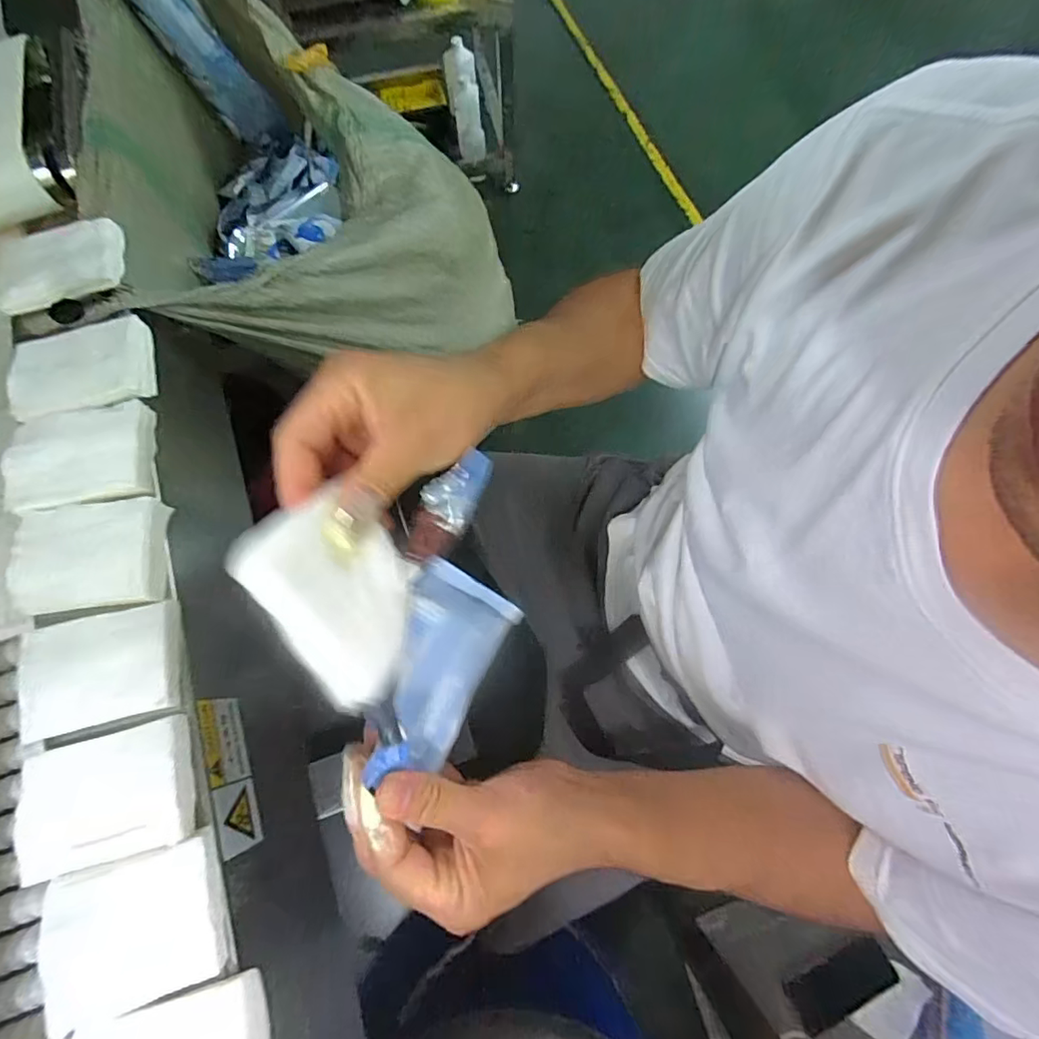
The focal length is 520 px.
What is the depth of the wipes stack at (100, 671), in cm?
34.4
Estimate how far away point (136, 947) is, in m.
0.29
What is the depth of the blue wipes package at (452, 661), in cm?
30.8
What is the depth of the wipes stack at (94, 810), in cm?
32.5
